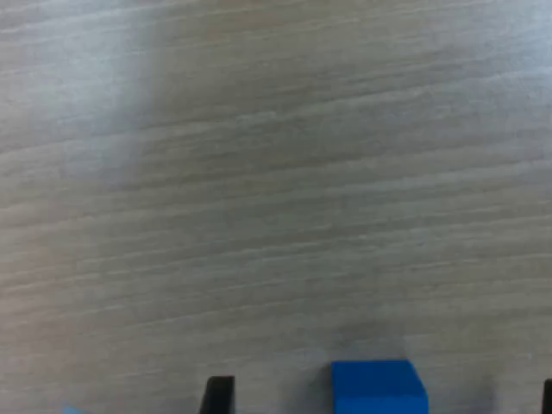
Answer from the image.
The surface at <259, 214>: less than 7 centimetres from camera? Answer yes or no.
No

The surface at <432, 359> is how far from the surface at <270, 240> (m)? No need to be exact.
Roughly 0.06 metres in a straight line.

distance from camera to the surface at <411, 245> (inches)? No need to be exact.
Looks like 6 inches.

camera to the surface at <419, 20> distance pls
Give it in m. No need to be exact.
The surface at <419, 20> sits about 0.16 metres away.

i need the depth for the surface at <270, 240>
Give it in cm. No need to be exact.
Approximately 17 centimetres.

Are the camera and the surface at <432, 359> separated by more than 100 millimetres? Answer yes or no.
Yes

